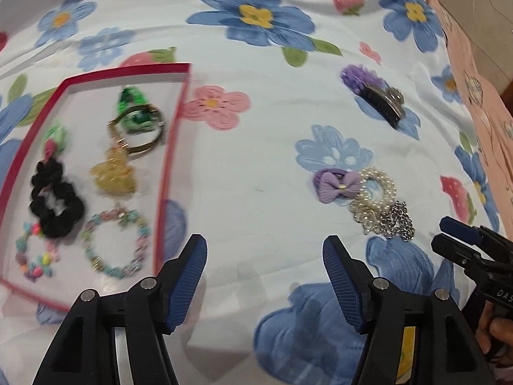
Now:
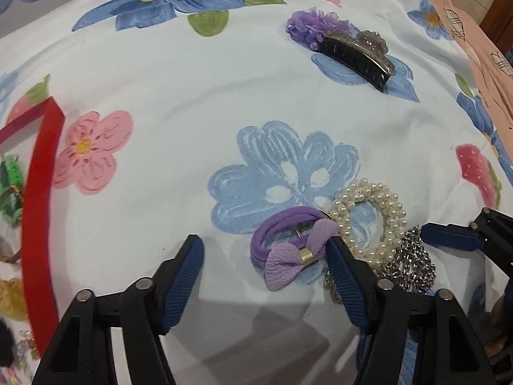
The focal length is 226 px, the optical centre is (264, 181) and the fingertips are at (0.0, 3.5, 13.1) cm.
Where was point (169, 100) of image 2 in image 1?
[273, 97]
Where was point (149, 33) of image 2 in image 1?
[255, 50]
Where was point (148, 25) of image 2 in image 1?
[252, 44]
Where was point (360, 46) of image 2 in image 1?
[386, 97]
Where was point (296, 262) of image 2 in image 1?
[337, 187]
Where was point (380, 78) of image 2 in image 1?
[394, 119]
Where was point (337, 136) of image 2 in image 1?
[363, 143]
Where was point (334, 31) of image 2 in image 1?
[371, 84]
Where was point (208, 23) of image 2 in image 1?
[294, 57]
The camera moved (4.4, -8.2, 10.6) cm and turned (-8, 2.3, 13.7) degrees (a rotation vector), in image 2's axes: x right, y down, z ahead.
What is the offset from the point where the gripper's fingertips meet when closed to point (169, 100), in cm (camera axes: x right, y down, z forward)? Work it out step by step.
In image 1: (273, 97)
Lens distortion: too large to triangulate
Estimated depth ≈ 15.8 cm
Right of the camera ≈ -7.5 cm
Down from the camera ≈ -6.3 cm
From the fingertips = (right, down, depth) − fingertips = (-7.5, -6.3, 15.8) − (0.0, 3.5, 13.1) = (-7.5, -9.8, 2.7) cm
Between the fingers? no
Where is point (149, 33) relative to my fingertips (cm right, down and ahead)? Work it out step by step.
In image 1: (255, 50)
Lens distortion: too large to triangulate
Estimated depth ≈ 18.7 cm
Right of the camera ≈ -12.9 cm
Down from the camera ≈ -16.5 cm
From the fingertips = (right, down, depth) − fingertips = (-12.9, -16.5, 18.7) − (0.0, 3.5, 13.1) = (-12.9, -20.0, 5.6) cm
Between the fingers? no
